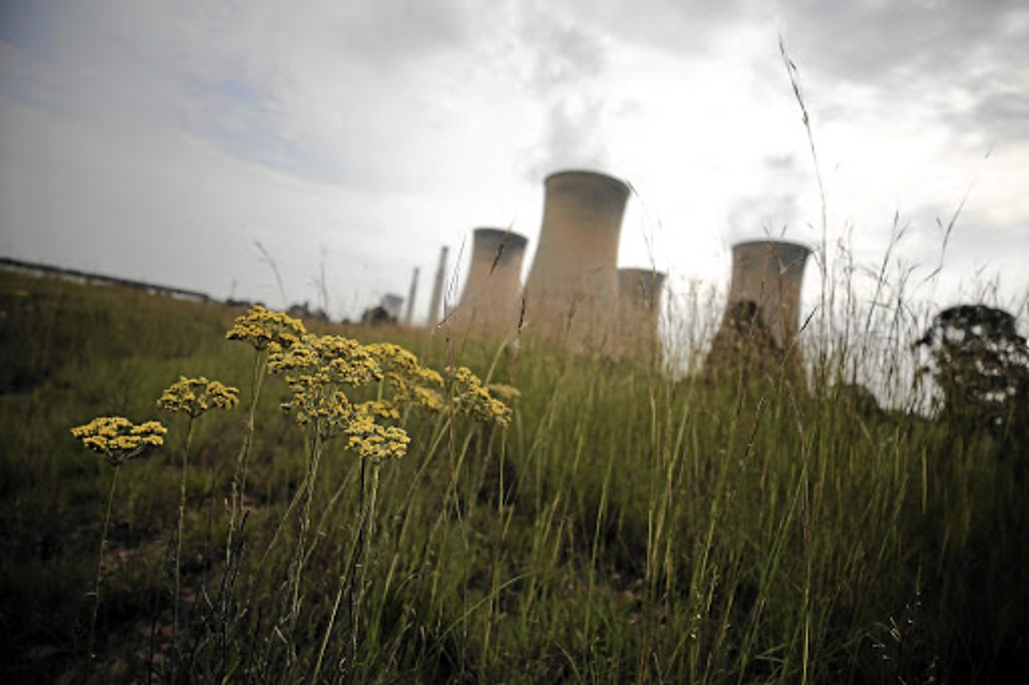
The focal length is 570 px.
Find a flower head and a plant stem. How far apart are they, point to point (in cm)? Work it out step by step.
Flower head: at (119, 436), depth ≈ 38.0 cm
Plant stem: at (179, 539), depth ≈ 40.6 cm
Gap across the image ≈ 8.1 cm
Depth gap = 40.6 - 38.0 = 2.6 cm
Total distance = √(gap across the image² + depth gap²) = √(8.1² + 2.6²) = 8.5 cm
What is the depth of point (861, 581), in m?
0.59
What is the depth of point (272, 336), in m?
0.45
